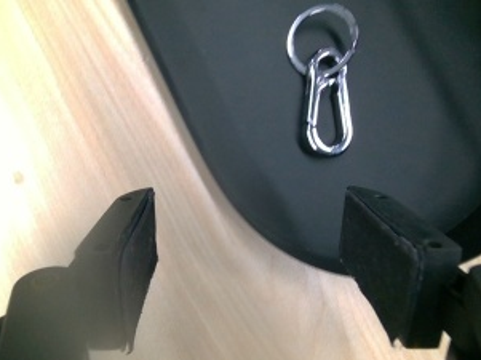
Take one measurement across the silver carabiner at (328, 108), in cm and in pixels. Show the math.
Actual span ~ 5.0 cm
Opposite edges: (328, 48), (328, 156)
Span in pixels = 156 - 48 = 108 px
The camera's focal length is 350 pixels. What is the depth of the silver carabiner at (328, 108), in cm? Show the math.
Depth = focal length * actual span / span in pixels = 350 * 5.0 / 108 = 16.2 cm
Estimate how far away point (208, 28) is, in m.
0.164
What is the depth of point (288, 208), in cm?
16.6
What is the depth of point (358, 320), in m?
0.170
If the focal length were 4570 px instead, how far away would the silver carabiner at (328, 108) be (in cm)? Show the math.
Depth = focal length * actual span / span in pixels = 4570 * 5.0 / 108 = 211.6 cm
